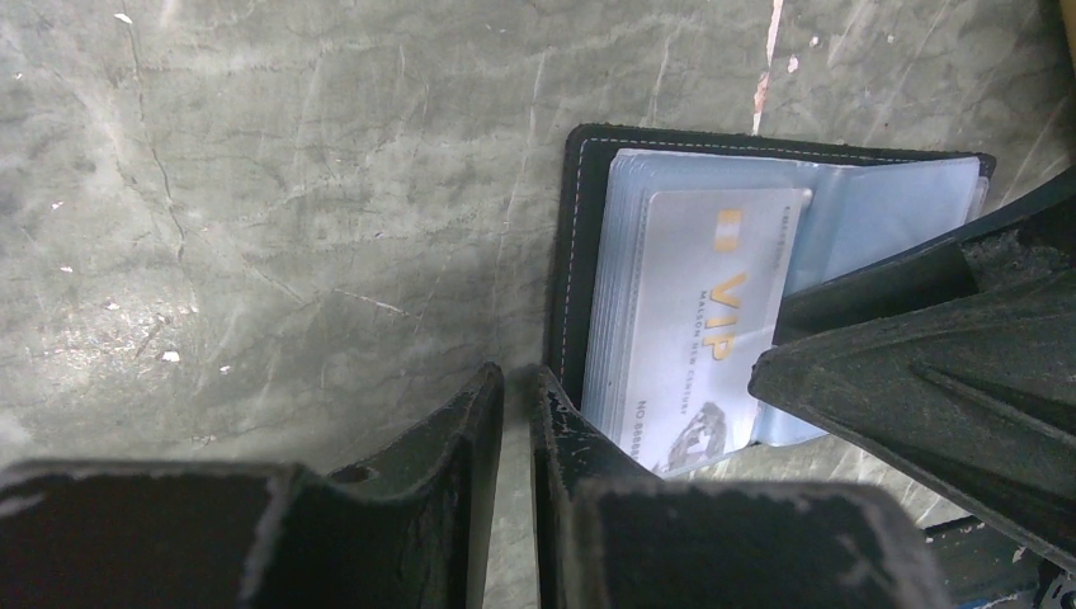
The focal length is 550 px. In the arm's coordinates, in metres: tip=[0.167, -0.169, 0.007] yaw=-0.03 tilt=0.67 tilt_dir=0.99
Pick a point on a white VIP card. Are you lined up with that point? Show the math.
White VIP card: pixel (711, 272)
Spot straight below the gripper: (508, 365)
Offset right in the image: about 0.051 m
Offset up in the image: about 0.027 m
Image right, in the arm's axes = (cos(yaw), sin(yaw)) = (cos(-0.03), sin(-0.03)) = (1.000, -0.030)
Image up, in the arm's axes = (-sin(yaw), cos(yaw)) = (0.030, 1.000)
Move = offset right * image right + offset up * image up = 0.051 * (1.000, -0.030) + 0.027 * (0.030, 1.000) = (0.052, 0.025) m
New position = tip + move = (0.167, -0.169) + (0.052, 0.025) = (0.219, -0.144) m
Length of the move = sqrt(0.052^2 + 0.025^2) = 0.058 m
Lined up (within 0.02 m)? 0.058 >= 0.02, so no
